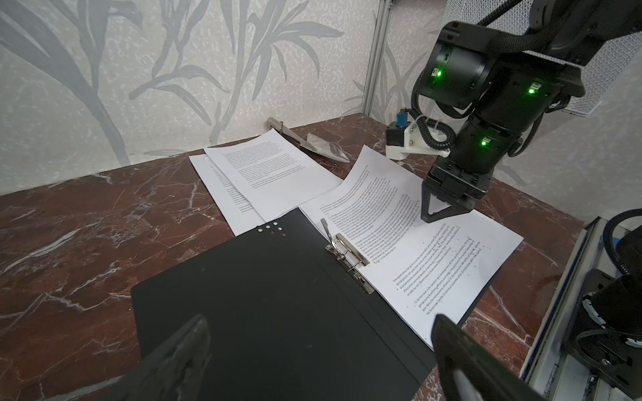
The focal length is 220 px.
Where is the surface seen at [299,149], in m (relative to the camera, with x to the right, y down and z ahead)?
(-0.056, -0.127, 0.616)

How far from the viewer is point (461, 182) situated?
10.83 inches

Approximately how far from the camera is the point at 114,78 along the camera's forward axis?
45.8 cm

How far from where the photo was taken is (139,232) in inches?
14.84

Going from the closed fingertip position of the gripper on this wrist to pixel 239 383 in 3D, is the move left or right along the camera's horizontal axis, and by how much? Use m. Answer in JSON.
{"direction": "left", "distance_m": 0.085}

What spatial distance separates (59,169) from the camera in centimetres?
47.4

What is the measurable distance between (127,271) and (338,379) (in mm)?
322

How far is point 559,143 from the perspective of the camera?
52.7 cm

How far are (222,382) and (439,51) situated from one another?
1.291ft

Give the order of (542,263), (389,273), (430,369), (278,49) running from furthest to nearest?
(278,49), (542,263), (389,273), (430,369)

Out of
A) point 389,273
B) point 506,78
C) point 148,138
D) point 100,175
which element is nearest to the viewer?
point 506,78

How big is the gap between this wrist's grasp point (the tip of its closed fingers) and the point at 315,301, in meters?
0.233

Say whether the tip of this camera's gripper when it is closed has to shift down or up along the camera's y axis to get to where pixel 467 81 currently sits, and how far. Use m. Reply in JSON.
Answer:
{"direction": "up", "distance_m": 0.164}

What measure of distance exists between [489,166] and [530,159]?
45.4 cm

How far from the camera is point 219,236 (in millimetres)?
384

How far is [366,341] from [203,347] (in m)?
0.244

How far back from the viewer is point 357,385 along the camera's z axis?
247 millimetres

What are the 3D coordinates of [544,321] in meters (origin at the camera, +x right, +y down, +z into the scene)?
(0.320, 0.162, 0.320)

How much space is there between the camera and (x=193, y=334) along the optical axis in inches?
3.31

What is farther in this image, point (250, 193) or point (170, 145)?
point (170, 145)

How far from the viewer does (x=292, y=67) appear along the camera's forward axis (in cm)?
67.4

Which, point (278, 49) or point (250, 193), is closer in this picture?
point (250, 193)

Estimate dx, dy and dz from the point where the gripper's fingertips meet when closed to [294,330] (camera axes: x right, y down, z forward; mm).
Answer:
(-31, 103, 188)

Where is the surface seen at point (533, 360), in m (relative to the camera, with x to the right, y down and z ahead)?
(0.268, 0.189, 0.282)

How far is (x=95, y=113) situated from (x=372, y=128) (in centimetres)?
72.9

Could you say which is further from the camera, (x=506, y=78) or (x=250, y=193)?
(x=250, y=193)

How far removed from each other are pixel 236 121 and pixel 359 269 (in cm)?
52.8
